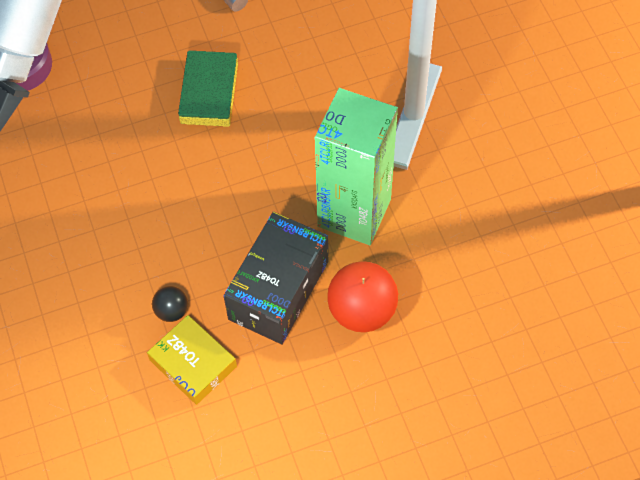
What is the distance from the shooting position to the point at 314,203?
155.8cm

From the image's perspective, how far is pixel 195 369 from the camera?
1429mm

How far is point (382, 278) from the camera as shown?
1431 mm

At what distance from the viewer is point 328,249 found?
5.013 ft

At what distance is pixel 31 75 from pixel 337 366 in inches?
21.88

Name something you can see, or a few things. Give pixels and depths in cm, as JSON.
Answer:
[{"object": "box", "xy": [192, 359], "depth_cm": 143.5}, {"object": "sponge", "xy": [208, 88], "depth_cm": 161.0}]

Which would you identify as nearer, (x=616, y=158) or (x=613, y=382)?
(x=613, y=382)

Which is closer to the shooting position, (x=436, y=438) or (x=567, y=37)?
(x=436, y=438)

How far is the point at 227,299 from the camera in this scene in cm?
142.9

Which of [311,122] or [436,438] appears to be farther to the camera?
[311,122]

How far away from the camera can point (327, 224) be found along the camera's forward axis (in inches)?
60.06

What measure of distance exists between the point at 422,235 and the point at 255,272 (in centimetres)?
22.7

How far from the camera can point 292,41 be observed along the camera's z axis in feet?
5.486

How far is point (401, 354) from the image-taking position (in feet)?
4.801

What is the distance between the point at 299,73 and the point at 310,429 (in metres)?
0.490

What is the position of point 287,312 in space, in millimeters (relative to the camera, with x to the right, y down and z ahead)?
(-37, 83, 1426)

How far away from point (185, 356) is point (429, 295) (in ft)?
0.983

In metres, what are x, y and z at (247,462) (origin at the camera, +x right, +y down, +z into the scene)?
(-0.082, 0.250, 1.406)
